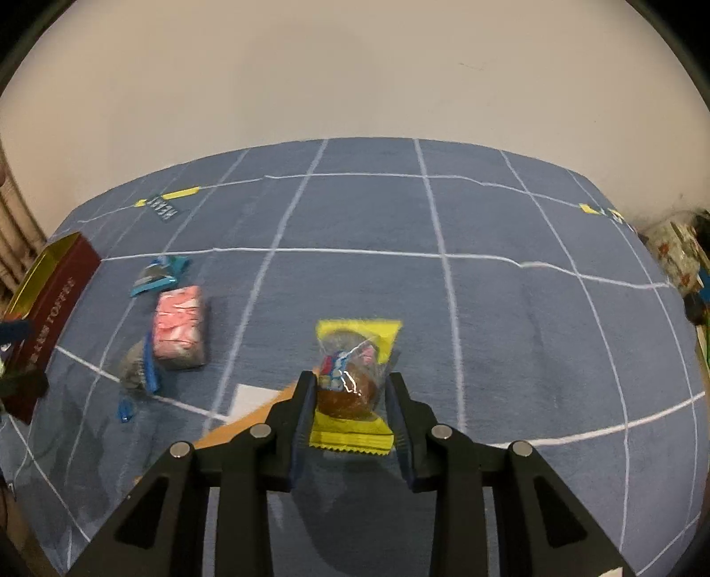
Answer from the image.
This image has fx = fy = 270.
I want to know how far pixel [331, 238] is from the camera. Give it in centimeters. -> Its depth is about 20.4 cm.
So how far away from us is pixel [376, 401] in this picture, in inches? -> About 4.2 in.
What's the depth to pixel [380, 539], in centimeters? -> Looks like 8.6 cm.
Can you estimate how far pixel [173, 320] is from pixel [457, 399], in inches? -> About 6.3 in apart.
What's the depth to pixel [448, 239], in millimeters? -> It's roughly 194 mm from the lens.
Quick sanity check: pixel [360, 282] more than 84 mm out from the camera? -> yes
